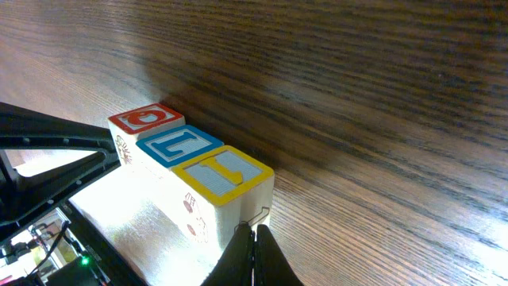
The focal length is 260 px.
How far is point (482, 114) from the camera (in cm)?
6.2
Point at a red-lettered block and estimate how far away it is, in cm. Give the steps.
Pixel: (138, 123)
Edges: (115, 142), (184, 119)
Size in the image = sqrt((184 - 115)^2 + (142 - 119)^2) = 73 px
Actual size ≈ 3.7 cm
Depth = focal length * actual size / size in the image = 260 * 3.7 / 73 = 13.2 cm
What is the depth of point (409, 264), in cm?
9.0
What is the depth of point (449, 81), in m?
0.063
